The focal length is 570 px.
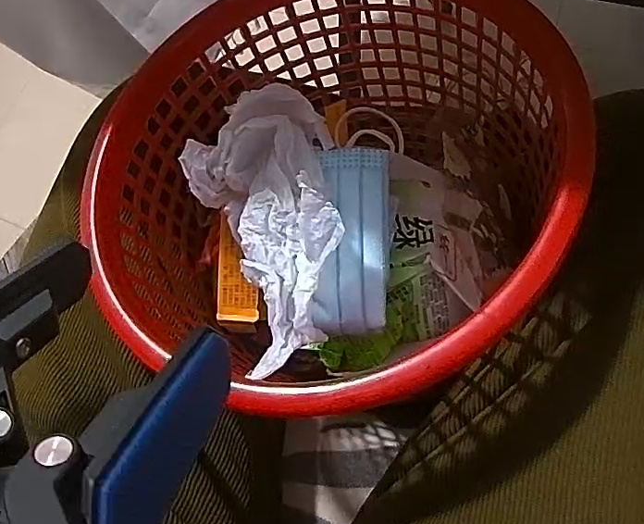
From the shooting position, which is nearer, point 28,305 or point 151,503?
point 151,503

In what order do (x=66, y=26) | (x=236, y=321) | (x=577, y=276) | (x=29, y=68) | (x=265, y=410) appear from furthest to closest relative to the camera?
(x=29, y=68)
(x=66, y=26)
(x=236, y=321)
(x=577, y=276)
(x=265, y=410)

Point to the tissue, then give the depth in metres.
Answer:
[273, 208], 0.222 metres

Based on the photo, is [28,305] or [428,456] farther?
[428,456]

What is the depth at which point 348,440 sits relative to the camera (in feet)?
0.997

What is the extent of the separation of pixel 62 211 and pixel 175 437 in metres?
0.236

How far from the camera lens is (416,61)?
0.906ft

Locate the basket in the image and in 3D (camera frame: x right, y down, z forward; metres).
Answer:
(551, 95), at (0.085, -0.062, 0.195)

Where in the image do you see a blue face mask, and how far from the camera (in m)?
(358, 243), 0.211 m

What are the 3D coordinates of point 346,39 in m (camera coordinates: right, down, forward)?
(0.010, -0.113, 0.278)

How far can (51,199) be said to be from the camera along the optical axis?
308 millimetres

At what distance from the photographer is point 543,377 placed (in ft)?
0.626

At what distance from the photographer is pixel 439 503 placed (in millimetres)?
193

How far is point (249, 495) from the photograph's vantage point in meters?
0.253

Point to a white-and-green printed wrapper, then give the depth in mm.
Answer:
(431, 254), 240 mm

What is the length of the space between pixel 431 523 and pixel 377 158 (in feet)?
0.465

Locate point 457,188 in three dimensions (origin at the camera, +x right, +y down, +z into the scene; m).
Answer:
(0.062, -0.033, 0.253)

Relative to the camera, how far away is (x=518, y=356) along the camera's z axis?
0.201m

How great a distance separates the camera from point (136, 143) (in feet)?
0.825

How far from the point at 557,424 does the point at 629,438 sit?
26mm

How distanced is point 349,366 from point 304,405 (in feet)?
0.249
